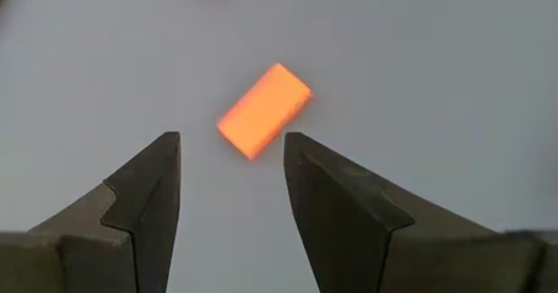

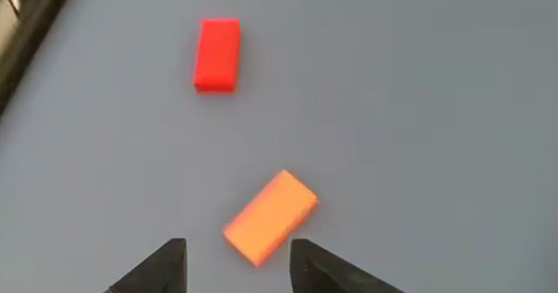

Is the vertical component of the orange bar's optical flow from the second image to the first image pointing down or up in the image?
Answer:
up
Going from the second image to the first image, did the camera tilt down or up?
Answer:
down
